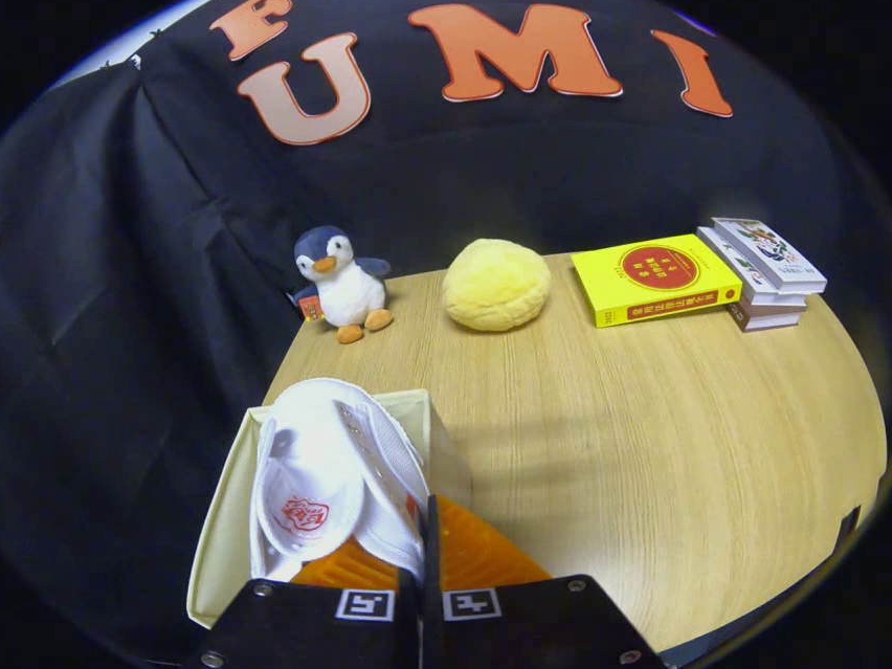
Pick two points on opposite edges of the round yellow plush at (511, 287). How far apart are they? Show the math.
Actual span: about 16.2 cm
Endpoints: (443, 280), (551, 292)
Span in the image = sqrt((551 - 443)^2 + (292 - 280)^2) = 109 px
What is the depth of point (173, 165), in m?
0.59
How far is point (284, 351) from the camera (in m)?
1.06
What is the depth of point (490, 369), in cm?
48.2
